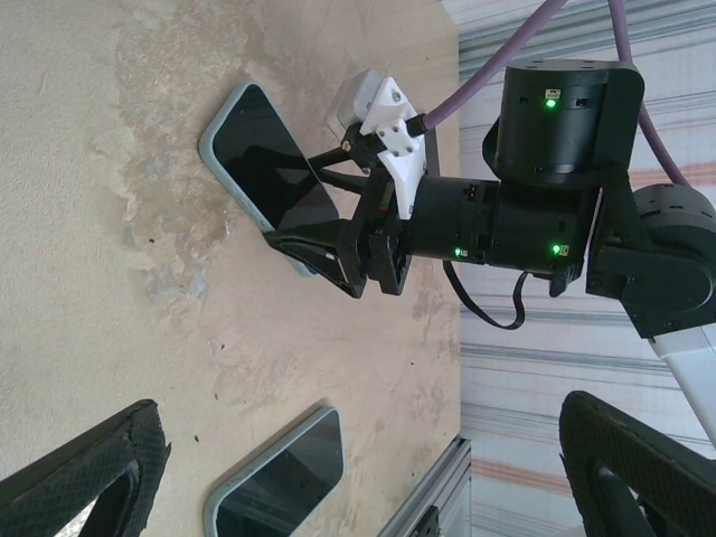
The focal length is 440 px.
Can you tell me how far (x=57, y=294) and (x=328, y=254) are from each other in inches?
6.29

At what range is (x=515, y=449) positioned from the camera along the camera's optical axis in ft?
2.62

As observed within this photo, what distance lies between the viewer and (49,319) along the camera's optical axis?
198 mm

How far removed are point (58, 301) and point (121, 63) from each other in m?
0.13

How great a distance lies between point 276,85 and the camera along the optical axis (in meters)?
0.34

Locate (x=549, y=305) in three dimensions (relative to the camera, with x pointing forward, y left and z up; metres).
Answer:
(0.759, -0.343, -0.070)

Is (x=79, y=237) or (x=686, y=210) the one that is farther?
(x=686, y=210)

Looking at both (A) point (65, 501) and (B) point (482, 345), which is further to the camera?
(B) point (482, 345)

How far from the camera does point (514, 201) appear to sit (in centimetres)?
26.0

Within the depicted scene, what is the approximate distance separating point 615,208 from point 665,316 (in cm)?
7.1

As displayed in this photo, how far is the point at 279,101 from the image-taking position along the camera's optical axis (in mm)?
337

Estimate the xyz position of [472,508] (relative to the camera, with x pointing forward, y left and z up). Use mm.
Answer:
(838, -231, -470)

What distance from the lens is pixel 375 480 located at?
48.4 centimetres

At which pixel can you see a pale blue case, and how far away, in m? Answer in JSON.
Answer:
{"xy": [266, 168], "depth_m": 0.308}

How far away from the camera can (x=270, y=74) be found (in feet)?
1.07

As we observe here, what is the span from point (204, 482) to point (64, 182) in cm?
19.5

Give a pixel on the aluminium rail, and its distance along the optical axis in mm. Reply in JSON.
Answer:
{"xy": [423, 492], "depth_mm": 617}

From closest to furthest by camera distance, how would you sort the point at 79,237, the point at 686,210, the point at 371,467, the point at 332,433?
the point at 79,237, the point at 686,210, the point at 332,433, the point at 371,467

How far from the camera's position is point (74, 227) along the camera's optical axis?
207mm
